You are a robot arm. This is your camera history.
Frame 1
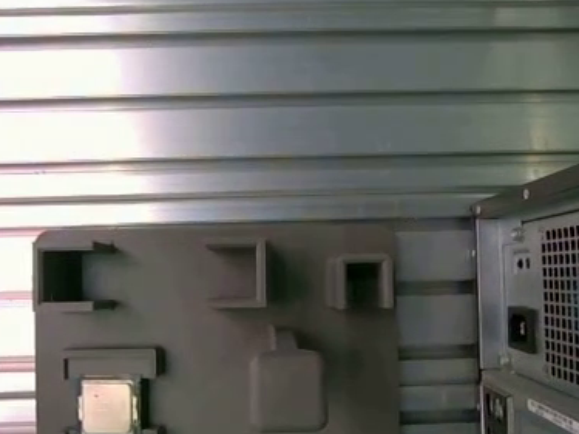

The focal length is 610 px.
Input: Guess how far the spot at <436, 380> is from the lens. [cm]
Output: 37.3
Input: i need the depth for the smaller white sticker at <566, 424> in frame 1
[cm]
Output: 25.1
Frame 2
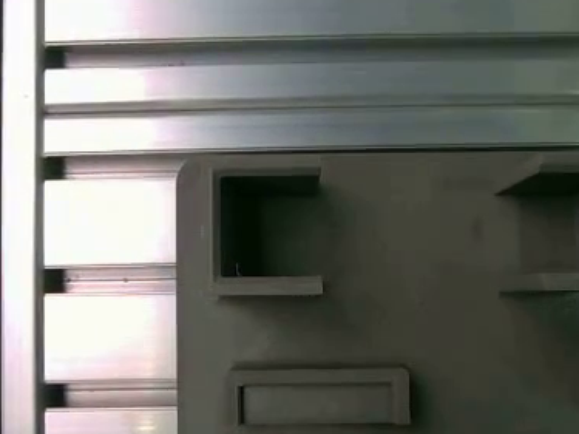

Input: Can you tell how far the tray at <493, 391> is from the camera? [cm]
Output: 20.0
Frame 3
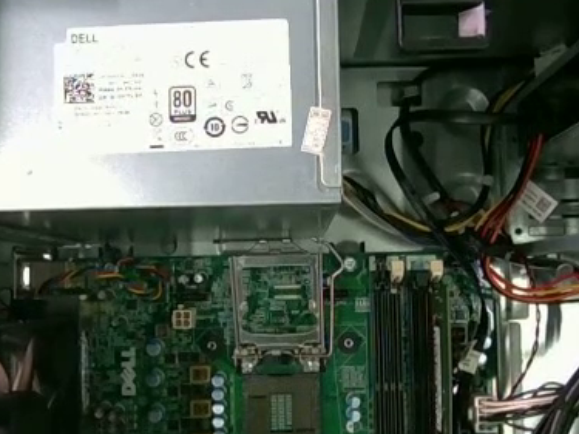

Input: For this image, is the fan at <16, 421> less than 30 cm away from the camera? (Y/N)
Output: Y.
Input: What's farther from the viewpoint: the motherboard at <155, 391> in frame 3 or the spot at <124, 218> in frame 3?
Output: motherboard at <155, 391> in frame 3
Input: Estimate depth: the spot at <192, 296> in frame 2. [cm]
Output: 20.5
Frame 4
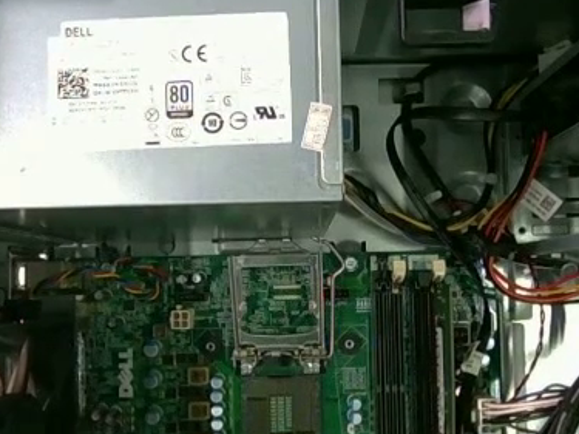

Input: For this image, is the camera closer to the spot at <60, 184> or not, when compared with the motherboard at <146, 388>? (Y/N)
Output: Y.
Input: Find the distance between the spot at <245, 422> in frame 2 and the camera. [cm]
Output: 19.1
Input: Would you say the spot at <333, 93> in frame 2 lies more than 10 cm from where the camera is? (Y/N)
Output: Y.
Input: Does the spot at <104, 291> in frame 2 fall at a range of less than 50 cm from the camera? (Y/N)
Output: Y.
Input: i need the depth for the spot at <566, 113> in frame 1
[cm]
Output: 39.1
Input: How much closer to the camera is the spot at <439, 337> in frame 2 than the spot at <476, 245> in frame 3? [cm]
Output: 10.2
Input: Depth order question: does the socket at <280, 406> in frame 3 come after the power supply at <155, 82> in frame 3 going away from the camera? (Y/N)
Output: Y.
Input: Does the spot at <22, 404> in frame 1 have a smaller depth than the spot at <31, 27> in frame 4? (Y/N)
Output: N.
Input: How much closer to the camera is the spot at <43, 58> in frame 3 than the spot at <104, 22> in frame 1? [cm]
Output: 18.6
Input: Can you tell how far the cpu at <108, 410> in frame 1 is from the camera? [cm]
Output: 34.7
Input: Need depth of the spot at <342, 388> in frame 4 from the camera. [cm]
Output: 32.5
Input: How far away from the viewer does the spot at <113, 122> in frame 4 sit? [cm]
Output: 19.7
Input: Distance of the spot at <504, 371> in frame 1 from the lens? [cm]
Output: 35.4
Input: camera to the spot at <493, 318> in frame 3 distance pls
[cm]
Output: 33.7
